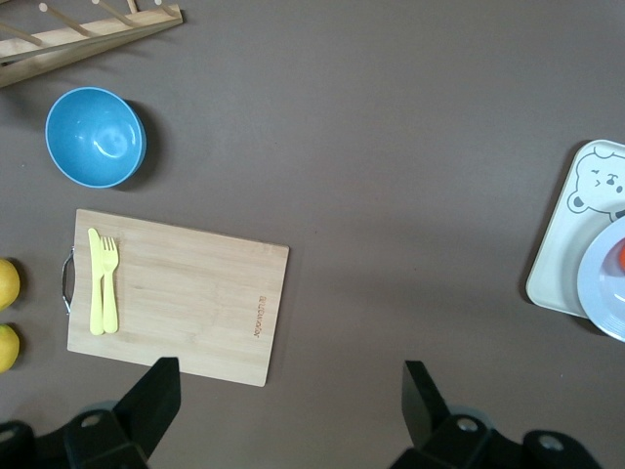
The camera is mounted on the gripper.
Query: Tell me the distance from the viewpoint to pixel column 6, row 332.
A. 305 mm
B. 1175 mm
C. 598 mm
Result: C. 598 mm
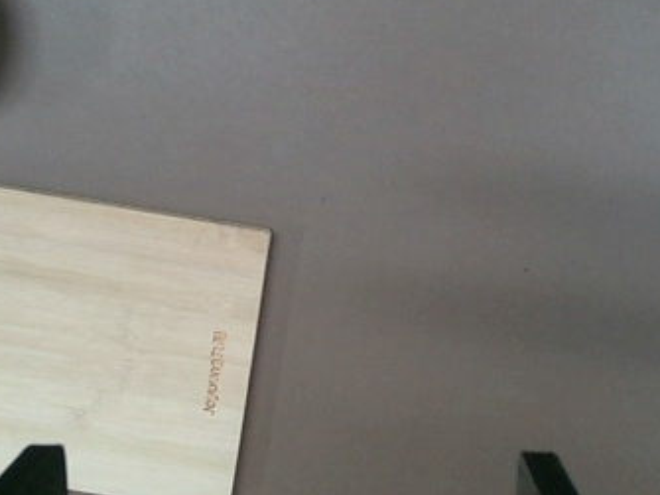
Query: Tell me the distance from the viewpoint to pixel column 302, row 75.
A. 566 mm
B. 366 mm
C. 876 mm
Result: A. 566 mm
